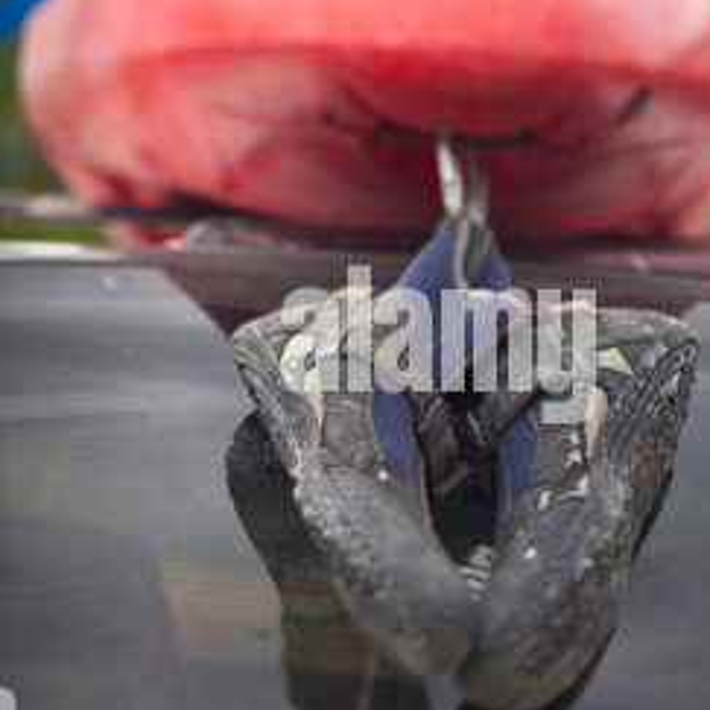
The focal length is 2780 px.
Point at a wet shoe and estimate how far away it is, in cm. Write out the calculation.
Pixel: (372, 451)
Edges: (355, 293), (401, 667)
Span in pixels = sqrt((401 - 355)**2 + (667 - 293)**2) = 377 px
True span ~ 18.4 cm
Depth = focal length * true span / span in pixels = 2780 * 18.4 / 377 = 135.7 cm
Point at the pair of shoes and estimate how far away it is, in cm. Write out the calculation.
Pixel: (480, 442)
Edges: (334, 296), (603, 647)
Span in pixels = sqrt((603 - 334)**2 + (647 - 296)**2) = 442 px
True span ~ 21.5 cm
Depth = focal length * true span / span in pixels = 2780 * 21.5 / 442 = 135.2 cm
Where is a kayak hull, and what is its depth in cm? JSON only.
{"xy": [419, 30], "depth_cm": 203.4}
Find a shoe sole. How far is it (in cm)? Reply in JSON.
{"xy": [582, 547], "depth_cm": 128.9}
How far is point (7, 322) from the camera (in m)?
1.609
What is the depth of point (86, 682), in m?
1.309
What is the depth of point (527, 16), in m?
2.053
